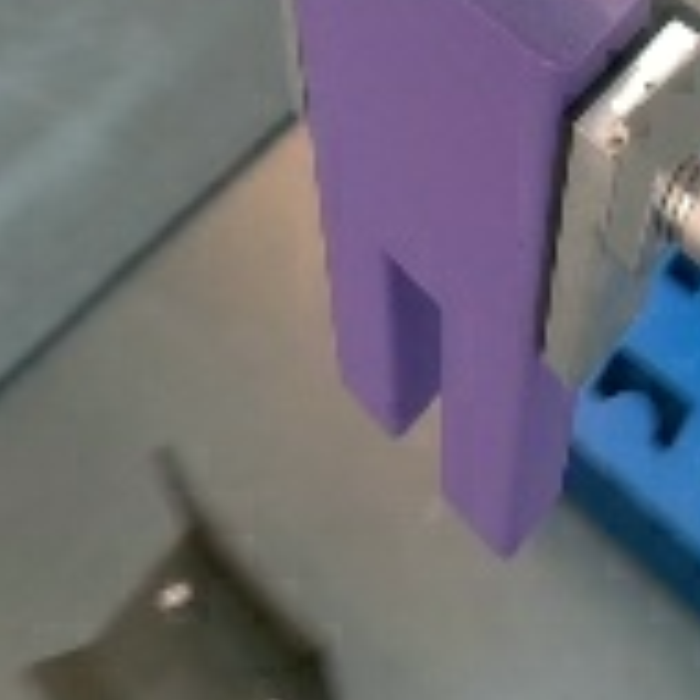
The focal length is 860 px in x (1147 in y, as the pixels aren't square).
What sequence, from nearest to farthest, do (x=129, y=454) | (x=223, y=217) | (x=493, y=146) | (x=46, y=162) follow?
(x=493, y=146), (x=129, y=454), (x=46, y=162), (x=223, y=217)

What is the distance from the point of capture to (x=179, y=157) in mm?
620

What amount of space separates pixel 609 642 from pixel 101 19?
44.6 cm

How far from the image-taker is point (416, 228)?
14.0cm

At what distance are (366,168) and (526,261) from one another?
33 mm

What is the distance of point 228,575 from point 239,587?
0.039 ft

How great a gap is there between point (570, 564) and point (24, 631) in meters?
0.31

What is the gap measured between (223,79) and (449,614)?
1.099ft

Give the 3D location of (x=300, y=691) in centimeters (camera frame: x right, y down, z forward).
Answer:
(-2.6, 13.7, 46.3)

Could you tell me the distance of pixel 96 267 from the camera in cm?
59.6

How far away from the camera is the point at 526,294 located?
126 millimetres

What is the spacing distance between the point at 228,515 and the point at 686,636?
0.881ft

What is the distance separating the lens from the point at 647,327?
49.3cm

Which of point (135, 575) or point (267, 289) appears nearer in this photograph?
point (135, 575)

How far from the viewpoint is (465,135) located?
119 mm

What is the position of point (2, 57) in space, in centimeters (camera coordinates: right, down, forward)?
(-22.3, -14.2, 57.3)

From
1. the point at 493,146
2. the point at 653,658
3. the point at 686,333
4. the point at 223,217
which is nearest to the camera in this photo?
the point at 493,146

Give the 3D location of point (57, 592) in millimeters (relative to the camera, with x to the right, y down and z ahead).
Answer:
(-167, 105, 507)

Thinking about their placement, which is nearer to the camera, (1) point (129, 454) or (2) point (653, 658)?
(2) point (653, 658)

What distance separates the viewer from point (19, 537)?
1.720ft

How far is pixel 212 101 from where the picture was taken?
24.83 inches

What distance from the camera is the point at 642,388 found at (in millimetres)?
494
